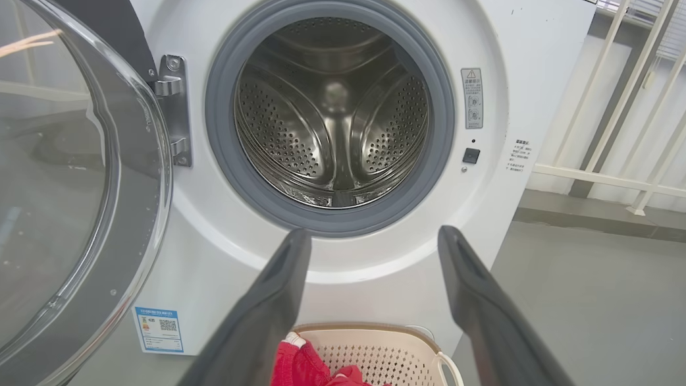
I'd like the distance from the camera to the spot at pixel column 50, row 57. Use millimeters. 250 millimeters
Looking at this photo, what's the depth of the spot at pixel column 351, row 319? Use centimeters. 57.7 centimeters
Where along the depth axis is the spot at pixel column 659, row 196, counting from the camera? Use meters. 1.580 meters
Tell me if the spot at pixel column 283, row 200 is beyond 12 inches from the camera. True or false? true
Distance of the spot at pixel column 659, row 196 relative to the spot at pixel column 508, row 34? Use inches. 77.8 inches
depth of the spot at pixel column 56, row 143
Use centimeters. 27.4 centimeters
